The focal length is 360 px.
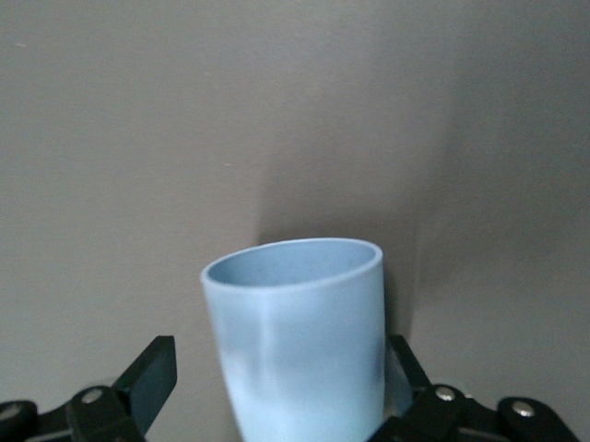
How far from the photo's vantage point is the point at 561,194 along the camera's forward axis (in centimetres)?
17.3

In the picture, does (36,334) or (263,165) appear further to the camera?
(36,334)

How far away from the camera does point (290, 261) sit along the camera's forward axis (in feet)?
0.607

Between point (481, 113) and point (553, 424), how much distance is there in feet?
0.457

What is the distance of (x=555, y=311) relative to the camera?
175 mm

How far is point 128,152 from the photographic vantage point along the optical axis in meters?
0.208

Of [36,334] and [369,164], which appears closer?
[369,164]

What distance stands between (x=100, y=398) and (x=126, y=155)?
145 millimetres

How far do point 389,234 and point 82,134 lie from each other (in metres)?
0.188

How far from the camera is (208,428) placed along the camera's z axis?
0.208 m

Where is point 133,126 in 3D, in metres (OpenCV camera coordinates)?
(-0.096, -0.056, 0.207)

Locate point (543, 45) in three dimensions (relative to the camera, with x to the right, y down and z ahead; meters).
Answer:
(0.119, -0.085, 0.170)

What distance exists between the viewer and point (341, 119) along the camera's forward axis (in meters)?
0.188

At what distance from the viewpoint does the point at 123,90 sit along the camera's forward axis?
20.7cm

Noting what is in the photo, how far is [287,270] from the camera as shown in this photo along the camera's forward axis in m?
0.185

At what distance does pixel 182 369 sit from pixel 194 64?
17.6 centimetres

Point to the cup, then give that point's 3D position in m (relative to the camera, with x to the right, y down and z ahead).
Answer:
(295,342), at (-0.001, 0.045, 0.133)
